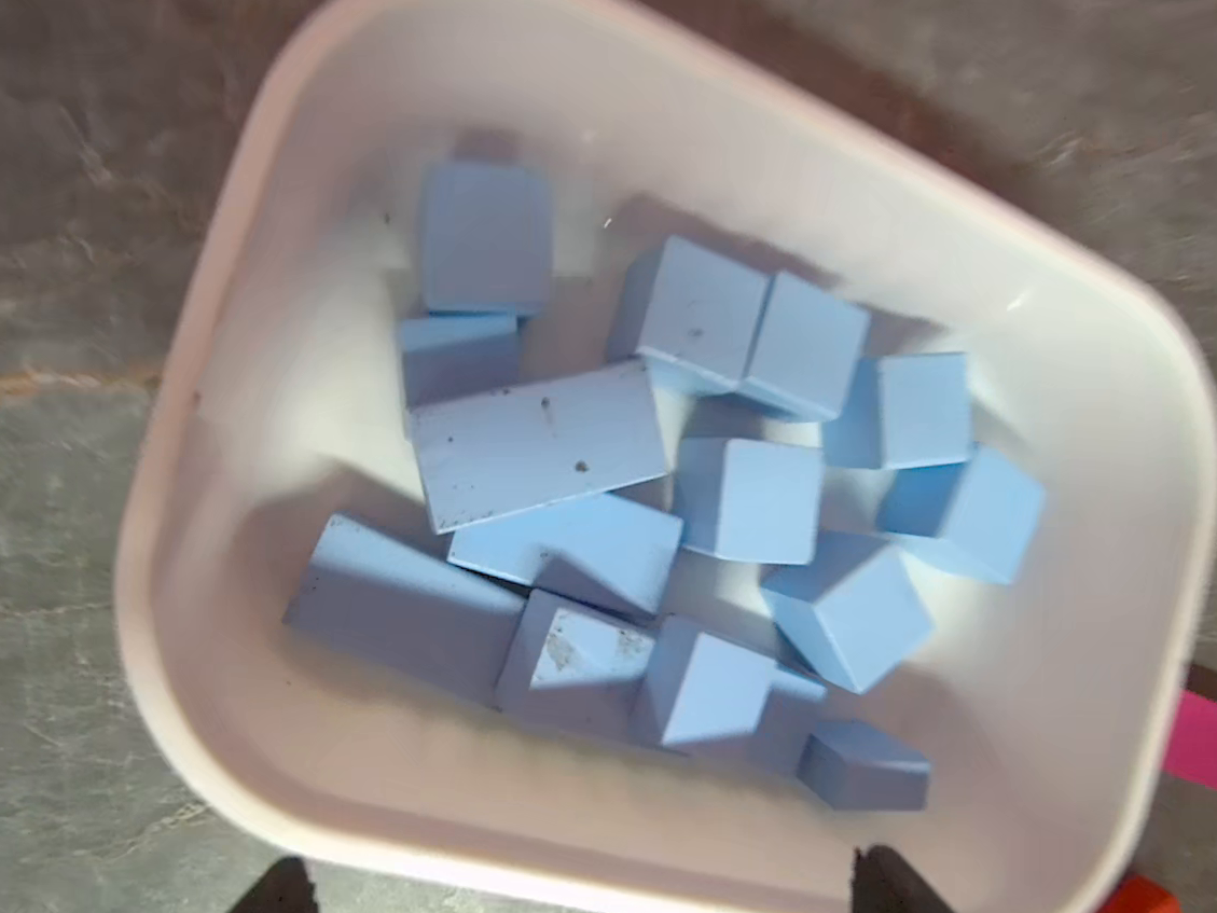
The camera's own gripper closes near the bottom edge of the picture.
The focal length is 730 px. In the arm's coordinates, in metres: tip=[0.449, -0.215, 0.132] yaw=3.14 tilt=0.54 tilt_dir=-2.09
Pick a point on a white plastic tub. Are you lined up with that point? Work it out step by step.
White plastic tub: at (679, 104)
Spot straight below the gripper: (477, 685)
Offset right in the picture: about 0.039 m
Offset up in the picture: about 0.128 m
Picture right, in the arm's axes = (cos(yaw), sin(yaw)) = (cos(3.14), sin(3.14)) = (-1.000, 0.002)
Picture up, in the arm's axes = (-sin(yaw), cos(yaw)) = (-0.002, -1.000)
Move = offset right * picture right + offset up * picture up = 0.039 * (-1.000, 0.002) + 0.128 * (-0.002, -1.000) = (-0.039, -0.128) m
Goal = tip + move = (0.449, -0.215) + (-0.039, -0.128) = (0.410, -0.343) m
Length of the move = sqrt((-0.039)^2 + (-0.128)^2) = 0.134 m
Lined up (within 0.02 m)? 0.134 >= 0.02, so no
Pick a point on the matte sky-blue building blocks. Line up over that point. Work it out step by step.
Matte sky-blue building blocks: at (756, 501)
Spot straight below the gripper: (477, 685)
Offset right in the picture: about 0.071 m
Offset up in the picture: about 0.044 m
Picture right, in the arm's axes = (cos(yaw), sin(yaw)) = (cos(3.14), sin(3.14)) = (-1.000, 0.002)
Picture up, in the arm's axes = (-sin(yaw), cos(yaw)) = (-0.002, -1.000)
Move = offset right * picture right + offset up * picture up = 0.071 * (-1.000, 0.002) + 0.044 * (-0.002, -1.000) = (-0.071, -0.044) m
Goal = tip + move = (0.449, -0.215) + (-0.071, -0.044) = (0.378, -0.259) m
Length of the move = sqrt((-0.071)^2 + (-0.044)^2) = 0.084 m
Lined up before the move (within 0.02 m)? 0.084 >= 0.02, so no
